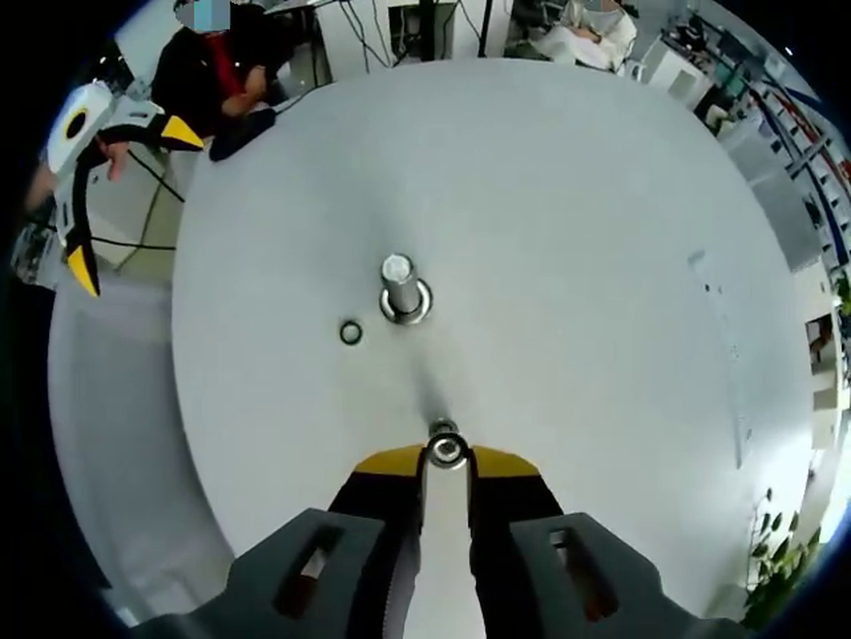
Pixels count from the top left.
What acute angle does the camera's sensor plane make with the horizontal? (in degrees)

15 deg

